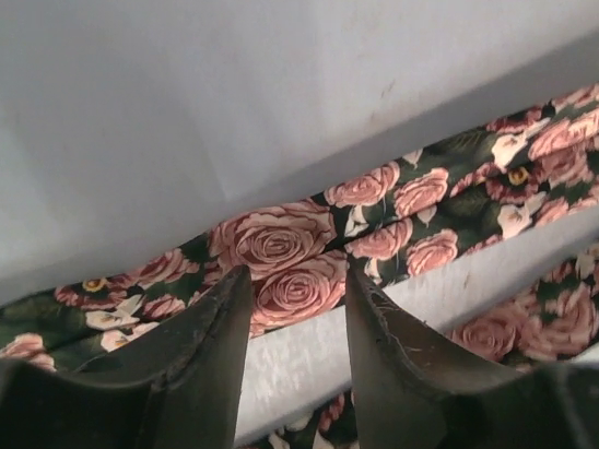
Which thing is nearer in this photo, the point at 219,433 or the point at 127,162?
the point at 219,433

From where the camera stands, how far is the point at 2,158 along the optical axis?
121 mm

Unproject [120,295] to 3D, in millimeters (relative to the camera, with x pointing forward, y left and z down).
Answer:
(141, 54, 21)

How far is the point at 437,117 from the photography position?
145mm

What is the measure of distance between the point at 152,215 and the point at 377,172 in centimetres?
6.9

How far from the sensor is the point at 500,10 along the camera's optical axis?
13.5 cm

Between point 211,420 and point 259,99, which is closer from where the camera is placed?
point 211,420

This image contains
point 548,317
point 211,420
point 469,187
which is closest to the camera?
point 211,420

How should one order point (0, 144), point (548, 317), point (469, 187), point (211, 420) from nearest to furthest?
1. point (211, 420)
2. point (0, 144)
3. point (469, 187)
4. point (548, 317)

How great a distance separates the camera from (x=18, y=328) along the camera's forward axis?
5.38 inches

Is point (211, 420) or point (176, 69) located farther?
point (176, 69)

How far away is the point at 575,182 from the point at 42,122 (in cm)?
16.6

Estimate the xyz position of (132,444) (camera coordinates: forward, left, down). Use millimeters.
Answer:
(56, 20, 26)

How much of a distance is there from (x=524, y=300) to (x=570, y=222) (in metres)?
0.034

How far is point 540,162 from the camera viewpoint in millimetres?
154

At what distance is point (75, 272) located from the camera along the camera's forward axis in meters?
0.138

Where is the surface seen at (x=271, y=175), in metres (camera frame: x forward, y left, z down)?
(0.140, 0.008, -0.015)

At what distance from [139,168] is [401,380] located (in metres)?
0.095

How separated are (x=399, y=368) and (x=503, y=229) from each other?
0.350ft

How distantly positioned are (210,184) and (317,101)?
39 mm

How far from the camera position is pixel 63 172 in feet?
0.413

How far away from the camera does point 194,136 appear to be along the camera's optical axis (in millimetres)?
130

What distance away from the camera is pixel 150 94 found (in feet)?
0.403
